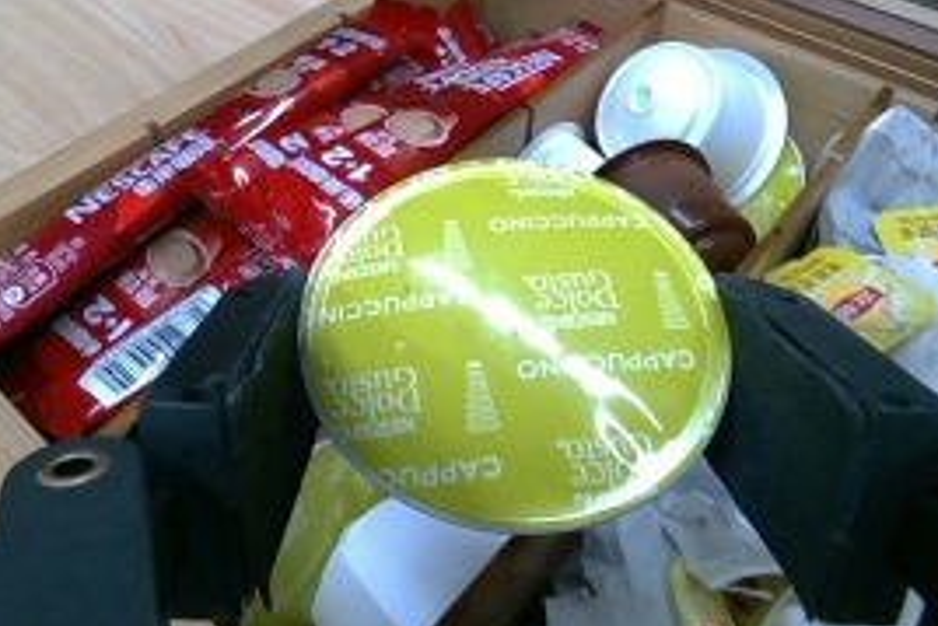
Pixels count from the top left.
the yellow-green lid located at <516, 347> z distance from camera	0.08m
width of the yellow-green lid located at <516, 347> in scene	0.05m
